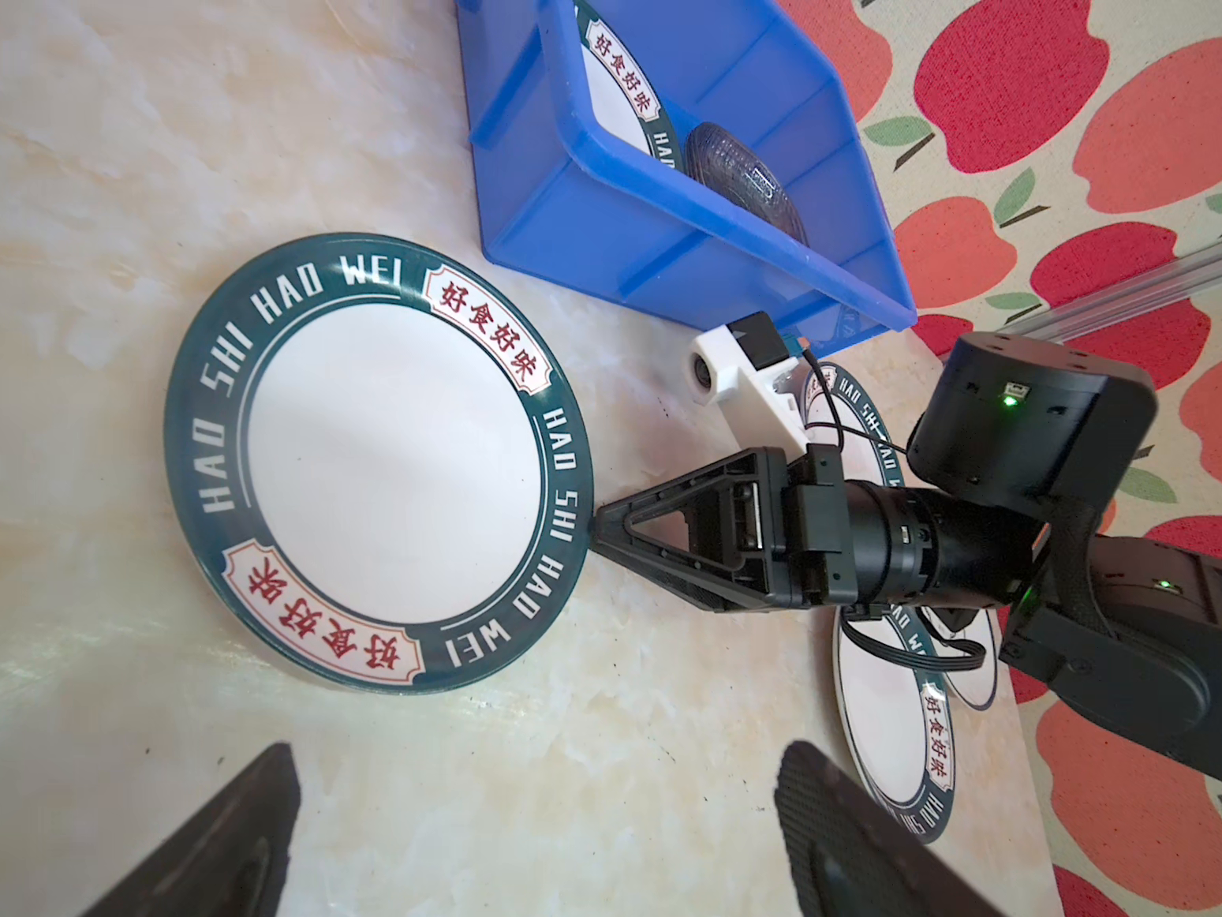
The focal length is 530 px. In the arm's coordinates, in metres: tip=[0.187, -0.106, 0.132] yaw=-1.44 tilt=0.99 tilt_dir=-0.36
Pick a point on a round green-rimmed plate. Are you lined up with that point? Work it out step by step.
Round green-rimmed plate: at (392, 465)
Where the gripper would land, going straight down: (334, 726)
Offset right in the picture ≈ 0.010 m
Offset up in the picture ≈ 0.093 m
Picture right, in the arm's axes = (cos(yaw), sin(yaw)) = (cos(-1.44), sin(-1.44)) = (0.130, -0.991)
Picture up, in the arm's axes = (-sin(yaw), cos(yaw)) = (0.991, 0.130)
Move = offset right * picture right + offset up * picture up = 0.010 * (0.130, -0.991) + 0.093 * (0.991, 0.130) = (0.093, 0.002) m
New position = tip + move = (0.187, -0.106) + (0.093, 0.002) = (0.280, -0.104) m
Distance to move = sqrt(0.093^2 + 0.002^2) = 0.093 m
Lined up (within 0.02 m)? 0.093 >= 0.02, so no
